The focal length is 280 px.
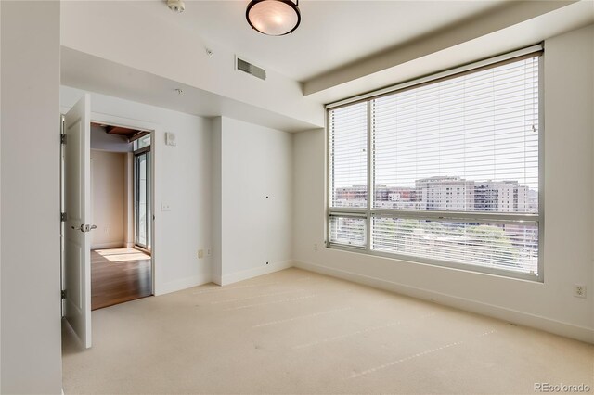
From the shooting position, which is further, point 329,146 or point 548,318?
point 329,146

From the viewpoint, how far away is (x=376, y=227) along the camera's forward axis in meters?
4.08

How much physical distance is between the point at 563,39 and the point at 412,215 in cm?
220

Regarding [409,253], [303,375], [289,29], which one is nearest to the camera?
[303,375]

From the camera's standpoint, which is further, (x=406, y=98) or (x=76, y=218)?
(x=406, y=98)

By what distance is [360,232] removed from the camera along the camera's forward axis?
169 inches

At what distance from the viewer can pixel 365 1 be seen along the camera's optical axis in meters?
2.44

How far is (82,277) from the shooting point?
7.74 ft

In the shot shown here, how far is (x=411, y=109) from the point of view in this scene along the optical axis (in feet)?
12.2

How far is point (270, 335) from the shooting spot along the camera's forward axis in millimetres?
2551

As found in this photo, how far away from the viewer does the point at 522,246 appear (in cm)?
288

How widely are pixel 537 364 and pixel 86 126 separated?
3954 mm

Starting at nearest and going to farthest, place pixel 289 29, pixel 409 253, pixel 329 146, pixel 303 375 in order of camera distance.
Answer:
pixel 303 375
pixel 289 29
pixel 409 253
pixel 329 146

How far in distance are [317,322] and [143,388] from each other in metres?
1.55

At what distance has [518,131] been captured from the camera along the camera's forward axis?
289 cm

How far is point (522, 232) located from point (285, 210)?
10.7 feet

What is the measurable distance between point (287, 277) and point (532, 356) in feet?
9.54

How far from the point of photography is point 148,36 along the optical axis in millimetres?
2557

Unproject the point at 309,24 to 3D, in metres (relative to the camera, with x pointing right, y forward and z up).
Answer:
(0.12, 2.75, 1.68)

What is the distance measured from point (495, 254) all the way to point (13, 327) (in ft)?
13.0

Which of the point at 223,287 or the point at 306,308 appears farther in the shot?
the point at 223,287

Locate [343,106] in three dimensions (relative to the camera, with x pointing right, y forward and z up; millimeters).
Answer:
(727, 4391, 1417)

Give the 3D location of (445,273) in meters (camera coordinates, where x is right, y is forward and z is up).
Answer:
(1.73, 3.29, -0.88)
